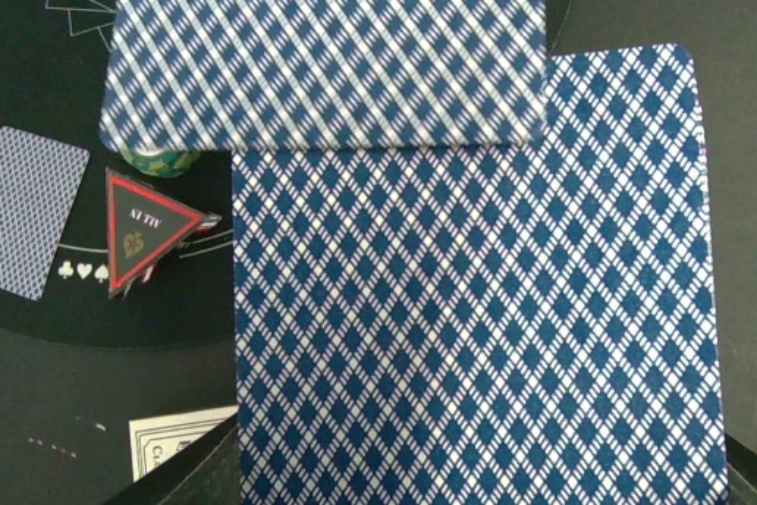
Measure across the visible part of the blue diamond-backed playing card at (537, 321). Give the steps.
True size ~ 6.2 cm
Edge pixels: (236, 331), (714, 316)
Size in the image = sqrt((714 - 236)**2 + (331 - 316)**2) = 478 px
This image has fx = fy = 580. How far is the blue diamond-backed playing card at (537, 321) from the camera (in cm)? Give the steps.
Distance = focal length * true size / size in the image = 580 * 6.2 / 478 = 7.5 cm
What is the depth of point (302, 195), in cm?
7.8
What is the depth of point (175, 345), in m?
0.29
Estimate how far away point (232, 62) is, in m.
0.08
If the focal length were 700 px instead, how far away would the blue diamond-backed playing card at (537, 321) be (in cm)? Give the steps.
Distance = focal length * true size / size in the image = 700 * 6.2 / 478 = 9.1 cm
